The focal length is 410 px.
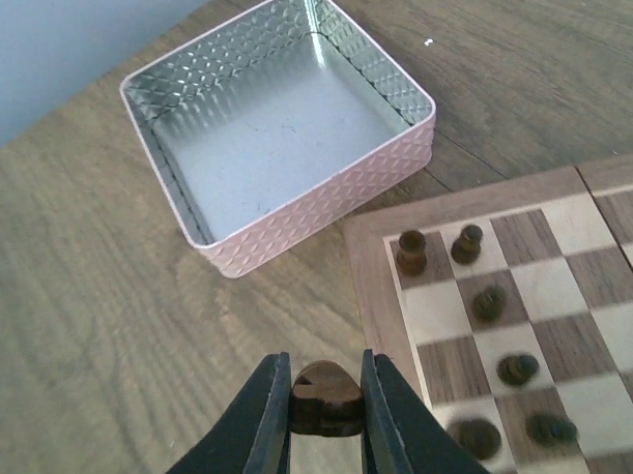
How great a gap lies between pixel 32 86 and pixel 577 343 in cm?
51.8

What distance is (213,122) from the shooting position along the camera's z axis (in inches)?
13.08

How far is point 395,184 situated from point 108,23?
36.3 cm

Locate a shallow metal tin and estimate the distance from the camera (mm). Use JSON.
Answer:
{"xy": [280, 140], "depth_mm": 313}

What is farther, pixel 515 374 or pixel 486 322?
pixel 486 322

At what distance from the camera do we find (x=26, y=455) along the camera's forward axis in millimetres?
248

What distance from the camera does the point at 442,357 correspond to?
20.7 cm

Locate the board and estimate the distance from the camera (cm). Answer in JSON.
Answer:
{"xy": [381, 296], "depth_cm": 22.6}

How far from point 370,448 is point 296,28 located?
34.1cm

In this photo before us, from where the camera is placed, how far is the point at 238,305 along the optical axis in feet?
0.869

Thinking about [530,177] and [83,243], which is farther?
[83,243]

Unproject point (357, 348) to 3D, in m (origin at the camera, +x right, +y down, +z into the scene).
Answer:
(0.025, 0.066, 0.241)

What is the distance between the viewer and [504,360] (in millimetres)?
197

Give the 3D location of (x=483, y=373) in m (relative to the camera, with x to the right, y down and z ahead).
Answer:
(0.083, 0.068, 0.201)

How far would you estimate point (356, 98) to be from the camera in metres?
0.317

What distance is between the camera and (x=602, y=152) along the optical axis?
267 mm

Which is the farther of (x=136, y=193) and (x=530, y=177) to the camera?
(x=136, y=193)

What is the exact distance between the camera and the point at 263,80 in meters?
0.344

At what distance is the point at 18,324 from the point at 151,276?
104 millimetres
